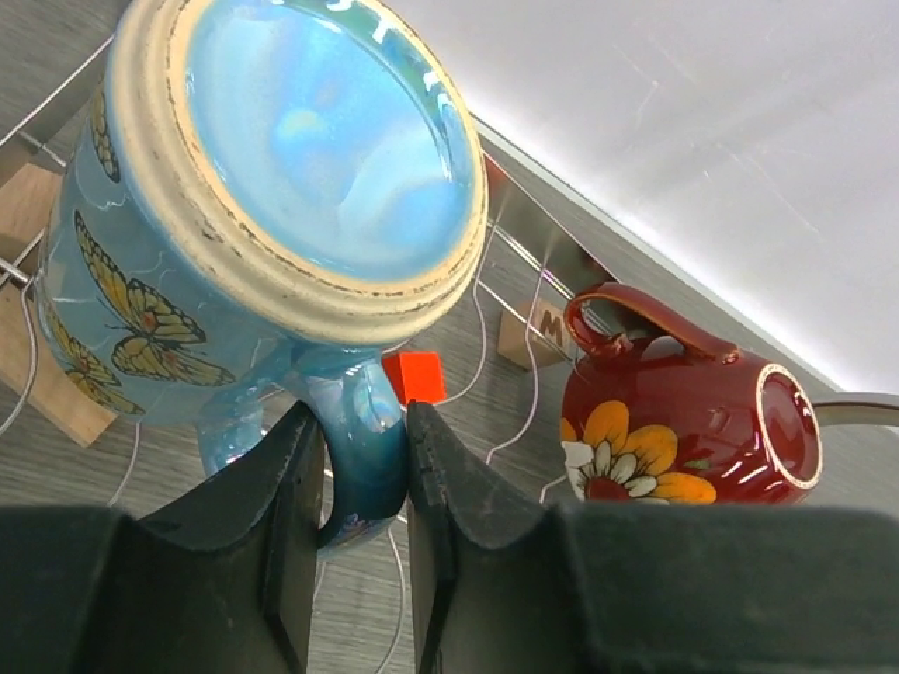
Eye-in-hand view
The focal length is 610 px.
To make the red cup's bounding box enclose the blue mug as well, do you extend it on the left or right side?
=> left
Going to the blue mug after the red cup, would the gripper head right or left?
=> left
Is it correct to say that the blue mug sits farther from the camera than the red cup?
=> no
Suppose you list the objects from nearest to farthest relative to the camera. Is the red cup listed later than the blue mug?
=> yes
